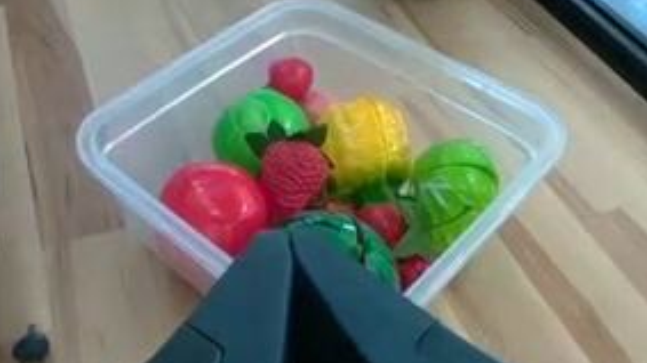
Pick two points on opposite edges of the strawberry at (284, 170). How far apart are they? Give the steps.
Physical size ≈ 3.2 cm
Edge pixels: (259, 177), (325, 160)
Apparent size = √((325 - 259)² + (177 - 160)²) = 68 px
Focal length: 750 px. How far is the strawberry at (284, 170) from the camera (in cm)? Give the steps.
Depth = focal length · physical size / apparent size = 750 · 3.2 / 68 = 35.3 cm
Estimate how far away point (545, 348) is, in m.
0.328
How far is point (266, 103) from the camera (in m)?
0.376
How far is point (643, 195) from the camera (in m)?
0.392
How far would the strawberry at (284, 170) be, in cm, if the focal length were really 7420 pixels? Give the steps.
Depth = focal length · physical size / apparent size = 7420 · 3.2 / 68 = 349.2 cm
